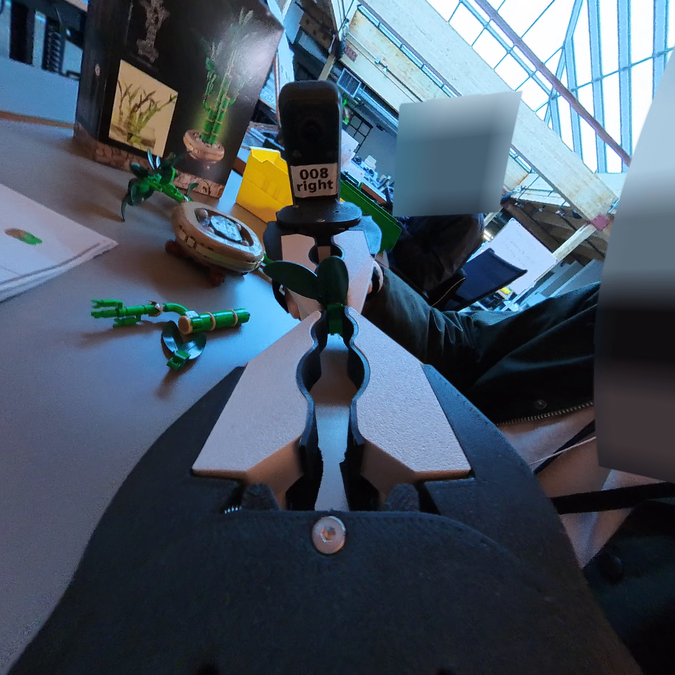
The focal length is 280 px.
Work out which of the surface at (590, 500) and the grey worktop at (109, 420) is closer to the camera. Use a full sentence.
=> Of the surface at (590, 500) and the grey worktop at (109, 420), the shallower in depth is the grey worktop at (109, 420).
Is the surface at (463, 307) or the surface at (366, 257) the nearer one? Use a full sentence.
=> Out of the surface at (463, 307) and the surface at (366, 257), closest to the camera is the surface at (366, 257).
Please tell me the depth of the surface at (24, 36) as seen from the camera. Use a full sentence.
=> The camera is separated from the surface at (24, 36) by 61.2 inches.
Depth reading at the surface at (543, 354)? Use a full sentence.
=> In camera coordinates, the surface at (543, 354) has a depth of 13.5 inches.
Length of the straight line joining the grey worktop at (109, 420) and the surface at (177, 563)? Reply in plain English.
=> Straight-line distance, the grey worktop at (109, 420) to the surface at (177, 563): 6.4 inches.
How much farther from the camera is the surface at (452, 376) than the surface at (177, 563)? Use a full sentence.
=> Measured from the camera, the surface at (452, 376) sits behind the surface at (177, 563) by 14.0 inches.
